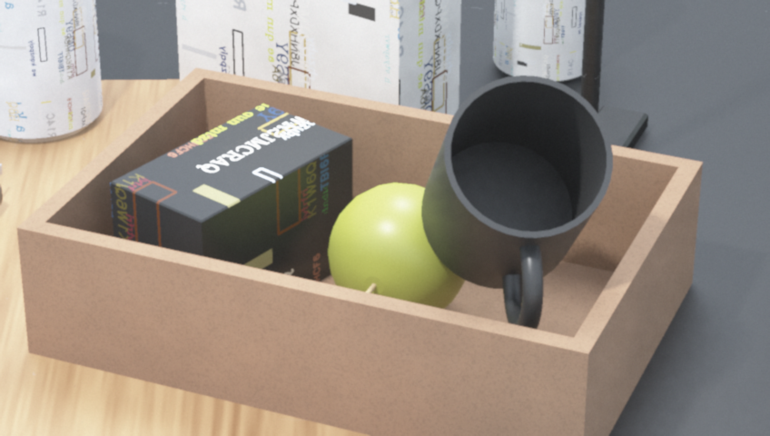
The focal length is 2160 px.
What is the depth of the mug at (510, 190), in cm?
102.0
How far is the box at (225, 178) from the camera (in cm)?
119.2
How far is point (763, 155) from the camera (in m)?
1.311
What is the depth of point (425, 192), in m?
1.087
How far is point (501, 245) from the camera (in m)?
1.020
